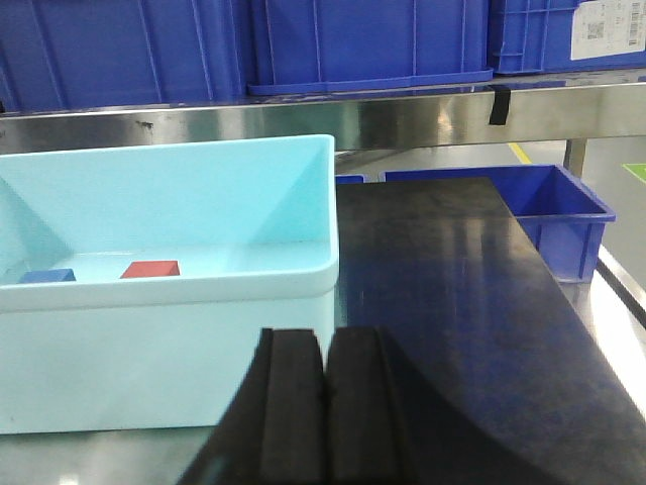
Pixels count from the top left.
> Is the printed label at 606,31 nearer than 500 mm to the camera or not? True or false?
false
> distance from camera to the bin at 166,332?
Depth: 241 mm.
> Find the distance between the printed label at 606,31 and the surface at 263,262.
My estimate is 610 mm.
